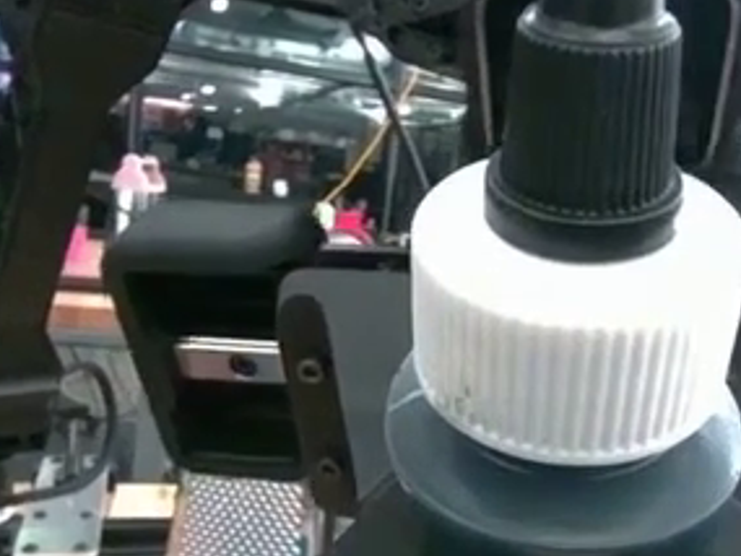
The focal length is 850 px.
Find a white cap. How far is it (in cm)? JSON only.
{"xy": [570, 352], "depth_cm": 5.9}
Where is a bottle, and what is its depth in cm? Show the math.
Pixel: (565, 419)
Edges: (409, 358), (726, 370)
Size in the image = √((726 - 409)² + (370 - 358)²) = 317 px
Actual size ≈ 2.5 cm
Depth = focal length · actual size / size in the image = 850 · 2.5 / 317 = 6.7 cm
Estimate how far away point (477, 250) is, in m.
0.06
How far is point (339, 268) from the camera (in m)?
0.16
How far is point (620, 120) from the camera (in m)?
0.06
